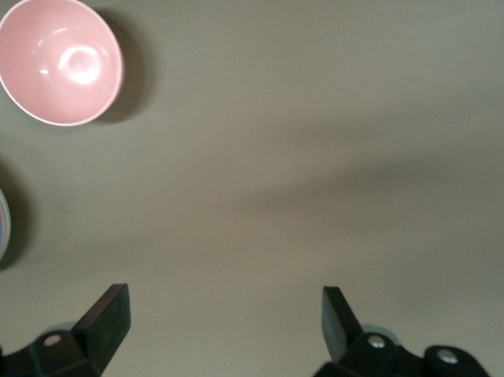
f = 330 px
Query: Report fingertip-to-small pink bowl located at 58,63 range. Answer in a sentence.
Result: The gap between the jaw tips and the small pink bowl located at 58,63 is about 0.374 m.
